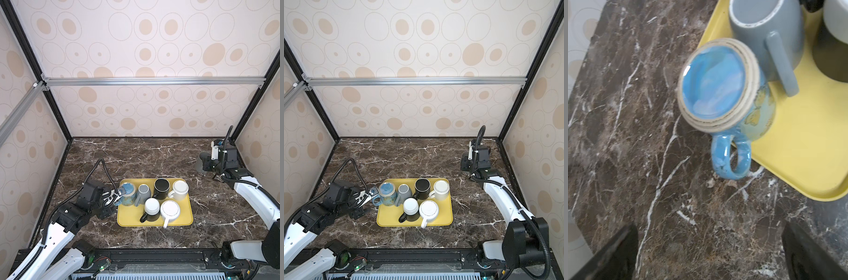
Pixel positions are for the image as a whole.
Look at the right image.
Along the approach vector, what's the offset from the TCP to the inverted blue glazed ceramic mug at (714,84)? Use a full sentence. In the gripper's forward direction, the gap from the tips to the inverted blue glazed ceramic mug at (714,84) measures 3.9 in.
